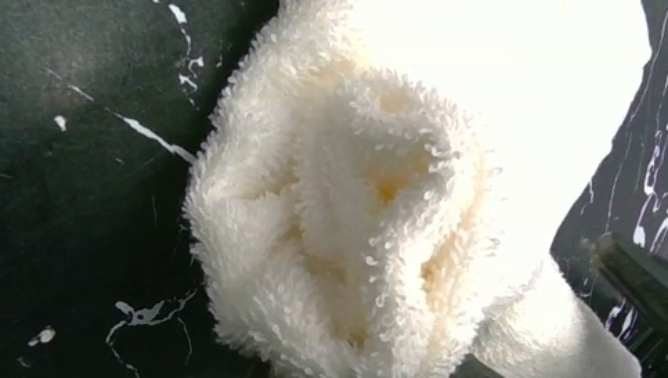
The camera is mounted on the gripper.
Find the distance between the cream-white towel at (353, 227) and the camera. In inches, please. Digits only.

4.1

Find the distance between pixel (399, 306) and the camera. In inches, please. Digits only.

3.9

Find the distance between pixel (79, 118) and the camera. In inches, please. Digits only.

4.0

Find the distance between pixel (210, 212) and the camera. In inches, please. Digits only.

4.3

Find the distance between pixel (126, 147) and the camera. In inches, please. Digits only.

4.2

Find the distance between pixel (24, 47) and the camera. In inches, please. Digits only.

3.6

